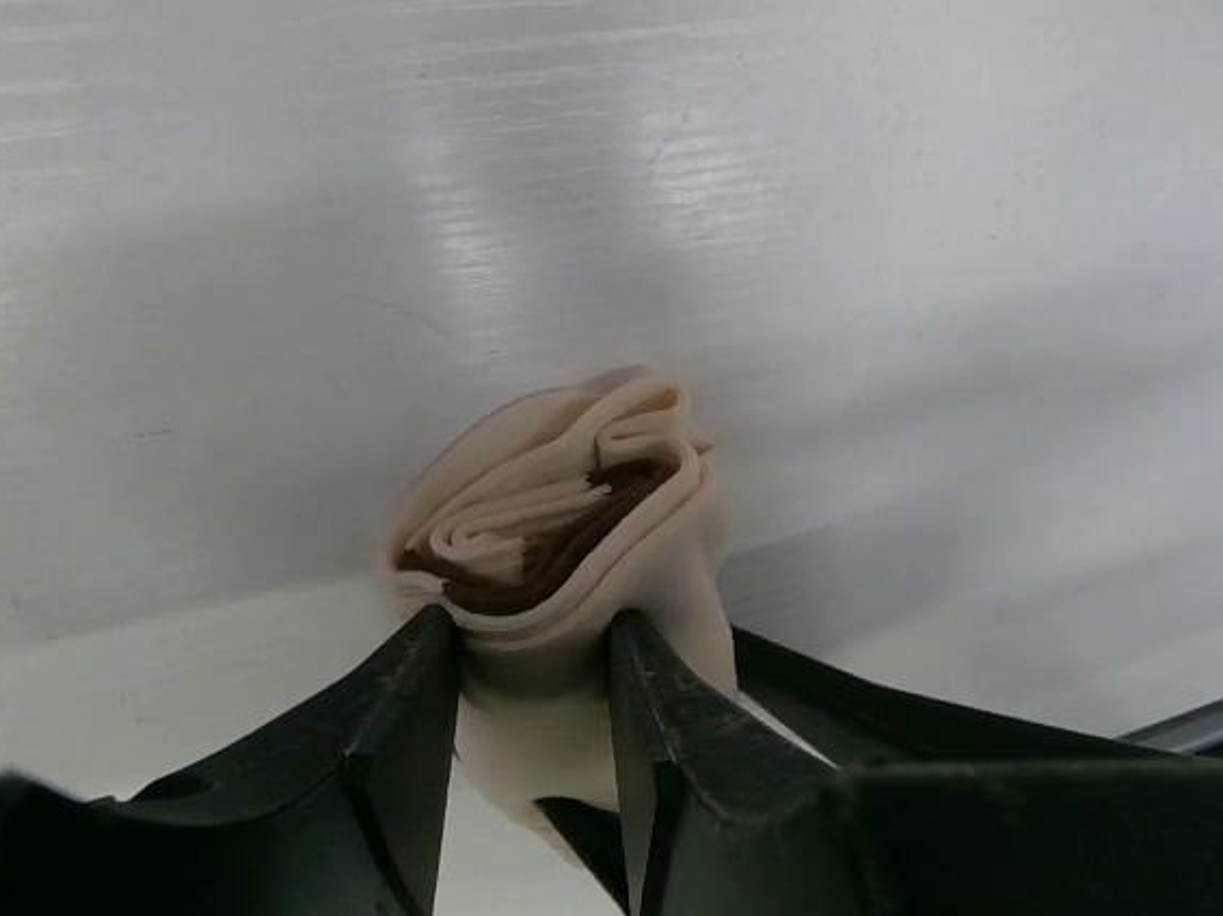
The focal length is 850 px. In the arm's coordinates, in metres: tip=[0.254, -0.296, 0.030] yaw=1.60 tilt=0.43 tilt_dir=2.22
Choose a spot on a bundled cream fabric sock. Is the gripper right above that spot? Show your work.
Bundled cream fabric sock: at (571, 513)
Where the gripper would land: (532, 622)
Error right in the image ≈ 0.011 m
Error up in the image ≈ 0.014 m
Image right, in the arm's axes = (cos(yaw), sin(yaw)) = (cos(1.60), sin(1.60)) = (-0.029, 1.000)
Image up, in the arm's axes = (-sin(yaw), cos(yaw)) = (-1.000, -0.029)
Move = error right * image right + error up * image up = 0.011 * (-0.029, 1.000) + 0.014 * (-1.000, -0.029) = (-0.014, 0.011) m
New position = tip + move = (0.254, -0.296) + (-0.014, 0.011) = (0.240, -0.285) m
Distance to move = sqrt((-0.014)^2 + 0.011^2) = 0.018 m
Lined up (within 0.02 m)? 0.018 < 0.02, so yes
